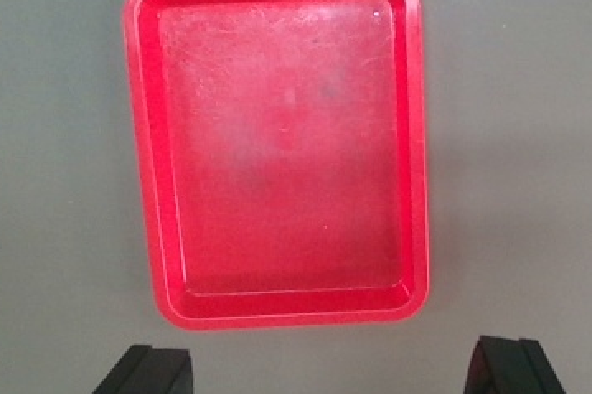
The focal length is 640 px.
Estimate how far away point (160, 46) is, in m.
0.595
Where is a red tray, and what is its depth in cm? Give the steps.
Pixel: (277, 83)
Edges: (139, 155), (424, 143)
Apparent size = √((424 - 139)² + (155 - 143)²) = 285 px
Real size ≈ 26.4 cm
Distance from the camera = focal length × real size / apparent size = 640 × 26.4 / 285 = 59.3 cm
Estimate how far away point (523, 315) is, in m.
0.654
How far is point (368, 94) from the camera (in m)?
0.608
